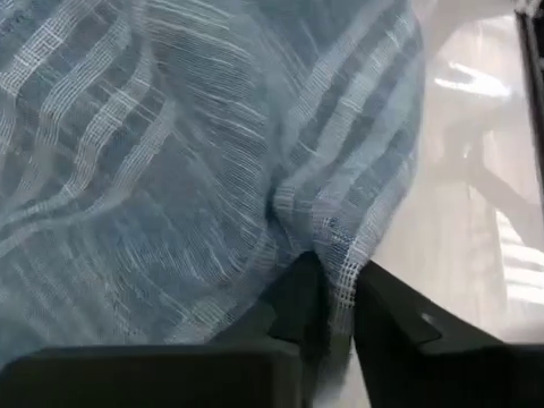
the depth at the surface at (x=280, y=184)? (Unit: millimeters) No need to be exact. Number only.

131

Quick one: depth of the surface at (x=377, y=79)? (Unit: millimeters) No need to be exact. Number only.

139

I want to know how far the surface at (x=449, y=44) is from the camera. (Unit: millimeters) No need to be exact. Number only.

298

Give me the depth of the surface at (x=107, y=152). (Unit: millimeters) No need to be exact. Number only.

139

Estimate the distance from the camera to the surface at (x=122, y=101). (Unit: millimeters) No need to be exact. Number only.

141

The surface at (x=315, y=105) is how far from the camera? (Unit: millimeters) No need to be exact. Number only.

141

